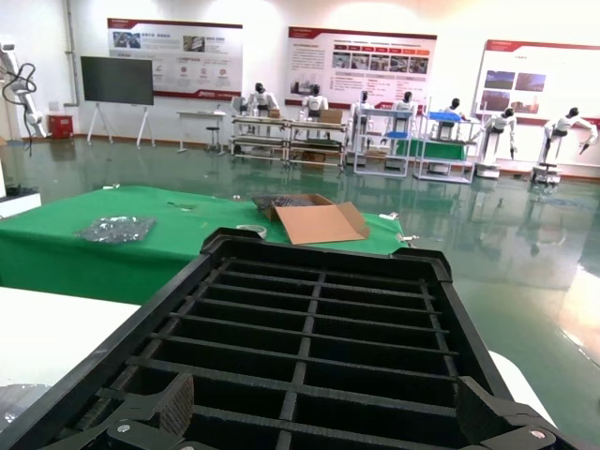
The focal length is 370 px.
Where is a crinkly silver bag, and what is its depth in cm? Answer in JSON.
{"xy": [117, 228], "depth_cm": 88.8}
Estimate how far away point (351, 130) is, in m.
5.941
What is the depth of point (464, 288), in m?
2.604
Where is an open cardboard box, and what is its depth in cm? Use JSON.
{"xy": [315, 219], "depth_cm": 104.6}
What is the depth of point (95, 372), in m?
0.277
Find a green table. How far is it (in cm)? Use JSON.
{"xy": [57, 233], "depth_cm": 86.7}
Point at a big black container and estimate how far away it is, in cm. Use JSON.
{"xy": [308, 328], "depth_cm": 38.8}
